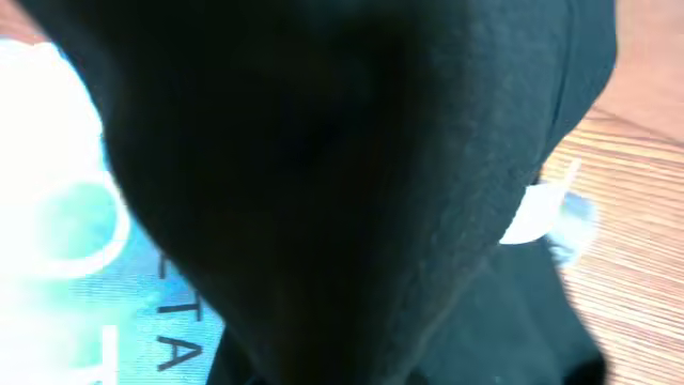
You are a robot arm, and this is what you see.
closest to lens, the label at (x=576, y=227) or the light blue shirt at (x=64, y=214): the light blue shirt
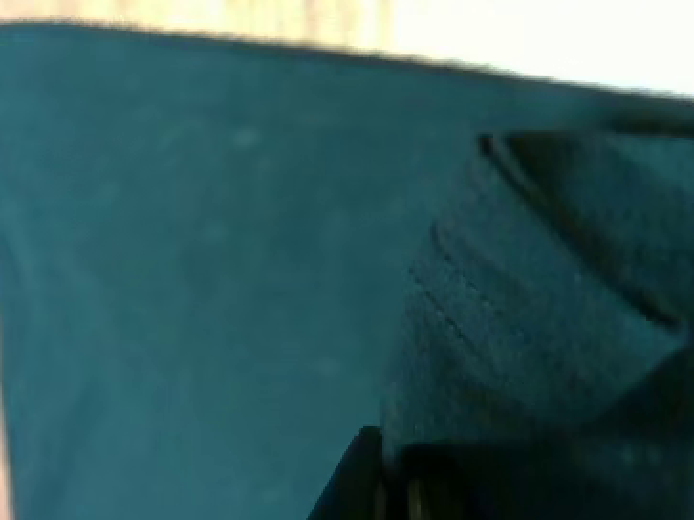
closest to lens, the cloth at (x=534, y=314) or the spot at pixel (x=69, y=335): the cloth at (x=534, y=314)
